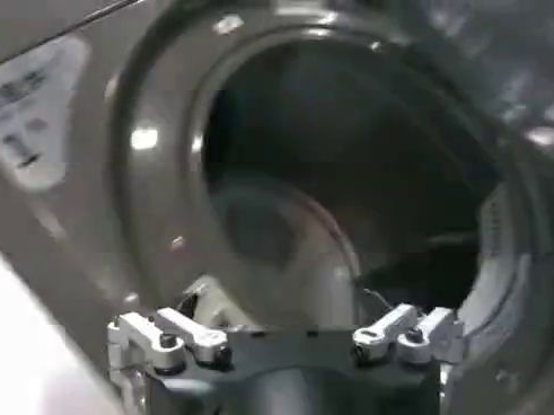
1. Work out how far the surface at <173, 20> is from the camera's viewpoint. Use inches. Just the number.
15.2
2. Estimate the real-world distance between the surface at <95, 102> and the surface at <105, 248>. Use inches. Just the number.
5.6
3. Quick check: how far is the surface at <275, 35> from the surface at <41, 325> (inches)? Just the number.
14.9
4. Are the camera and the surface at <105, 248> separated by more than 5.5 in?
yes
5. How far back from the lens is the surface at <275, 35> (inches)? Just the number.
16.8
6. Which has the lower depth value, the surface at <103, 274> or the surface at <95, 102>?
surface at <103, 274>
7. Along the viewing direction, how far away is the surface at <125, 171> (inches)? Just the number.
13.0
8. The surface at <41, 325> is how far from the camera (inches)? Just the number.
12.4
